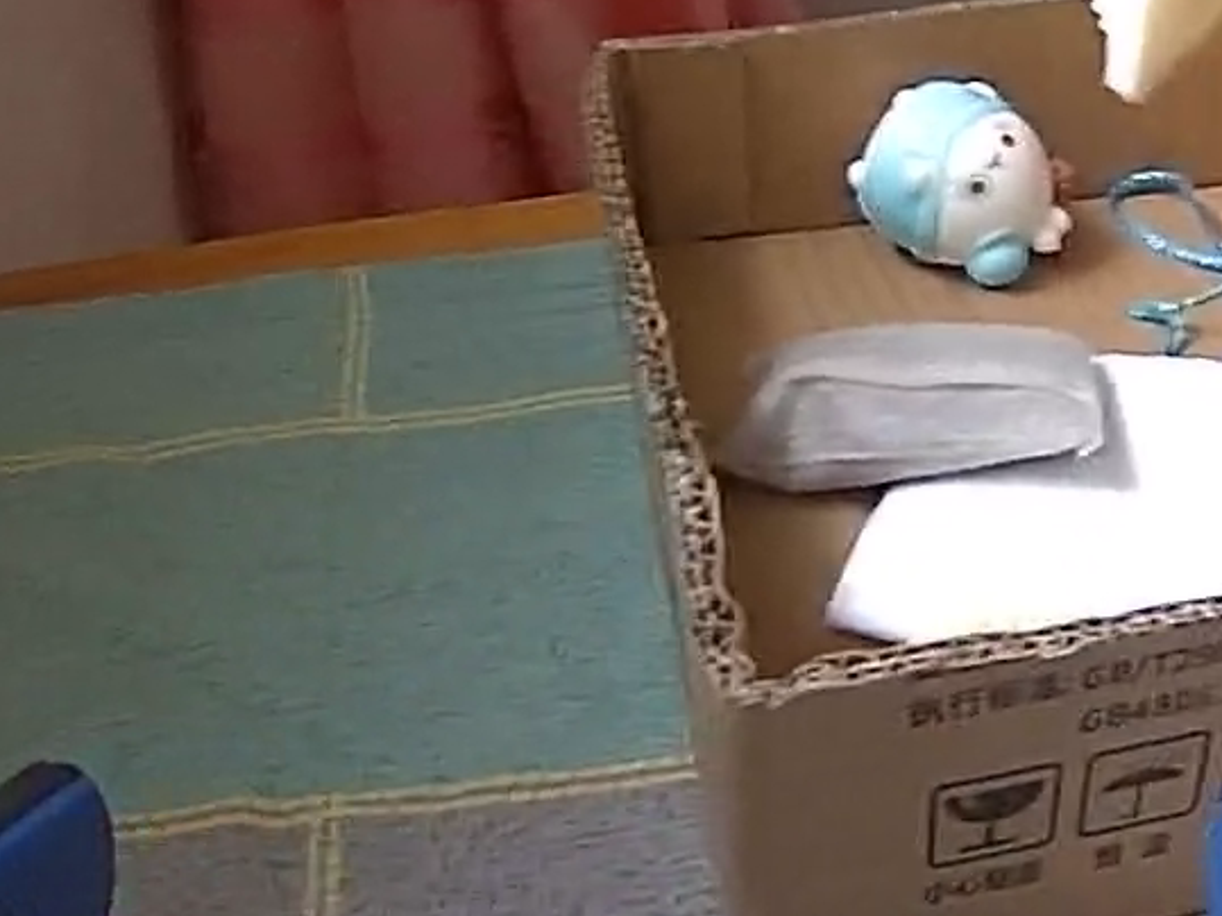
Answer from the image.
straight-line distance the blue-and-white plush toy at pixel [951, 175] to the cardboard box at pixel [964, 808] - 0.205 m
the blue-and-white plush toy at pixel [951, 175] width - 0.053 m
deeper object, the blue-and-white plush toy at pixel [951, 175] vs the cardboard box at pixel [964, 808] - the blue-and-white plush toy
